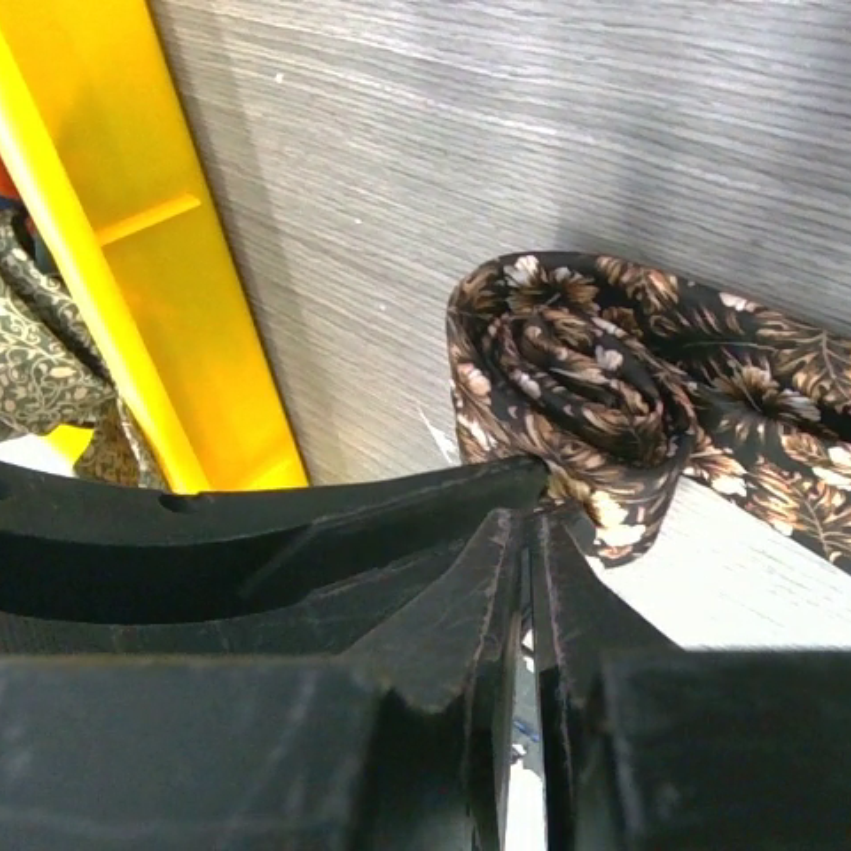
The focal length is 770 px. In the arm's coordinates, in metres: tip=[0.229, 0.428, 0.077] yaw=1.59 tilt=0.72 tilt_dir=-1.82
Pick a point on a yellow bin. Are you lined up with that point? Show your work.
Yellow bin: at (59, 62)
Spot straight below the gripper: (596, 464)
Gap right in the picture ≈ -0.193 m
Gap up in the picture ≈ 0.051 m
Picture right, in the arm's axes = (cos(yaw), sin(yaw)) = (cos(1.59), sin(1.59)) = (-0.019, 1.000)
Picture up, in the arm's axes = (-sin(yaw), cos(yaw)) = (-1.000, -0.019)
Move = gap right × picture right + gap up × picture up = -0.193 × (-0.019, 1.000) + 0.051 × (-1.000, -0.019) = (-0.047, -0.194) m
Goal = tip + move = (0.229, 0.428) + (-0.047, -0.194) = (0.182, 0.234) m
Length of the move = √((-0.047)² + (-0.194)²) = 0.200 m
Lined up (within 0.02 m)? 0.200 ≥ 0.02, so no
